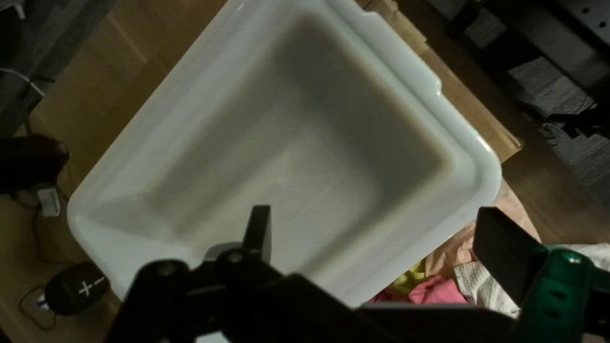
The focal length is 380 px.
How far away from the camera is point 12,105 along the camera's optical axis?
1.876 meters

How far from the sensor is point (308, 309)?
0.282 ft

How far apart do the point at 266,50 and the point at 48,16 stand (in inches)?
73.43

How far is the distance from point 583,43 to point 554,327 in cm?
59.0

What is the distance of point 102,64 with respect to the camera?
2.633 ft

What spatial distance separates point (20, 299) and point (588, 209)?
1.248m

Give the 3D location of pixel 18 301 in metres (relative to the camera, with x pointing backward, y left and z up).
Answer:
(-0.973, 0.731, -0.331)

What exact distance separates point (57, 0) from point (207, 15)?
5.725 ft

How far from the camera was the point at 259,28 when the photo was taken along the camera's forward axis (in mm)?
370

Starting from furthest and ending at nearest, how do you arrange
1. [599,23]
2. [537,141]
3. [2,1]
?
[2,1] > [537,141] > [599,23]

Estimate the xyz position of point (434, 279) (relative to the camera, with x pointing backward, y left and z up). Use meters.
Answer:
(-0.597, -0.202, -0.168)

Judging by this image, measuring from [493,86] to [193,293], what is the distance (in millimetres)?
605

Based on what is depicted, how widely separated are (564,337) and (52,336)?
46.71 inches

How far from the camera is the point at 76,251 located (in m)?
0.900

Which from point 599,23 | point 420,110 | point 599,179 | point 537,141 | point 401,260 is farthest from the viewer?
point 599,179

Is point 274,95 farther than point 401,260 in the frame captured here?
Yes

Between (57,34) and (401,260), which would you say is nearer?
(401,260)

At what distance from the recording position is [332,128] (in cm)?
40.8

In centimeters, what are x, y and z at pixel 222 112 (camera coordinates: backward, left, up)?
(-41.2, 9.0, 6.4)

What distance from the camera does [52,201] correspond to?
891 mm

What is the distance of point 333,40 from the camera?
15.44 inches

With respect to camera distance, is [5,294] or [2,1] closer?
[5,294]

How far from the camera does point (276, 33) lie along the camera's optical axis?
391 mm
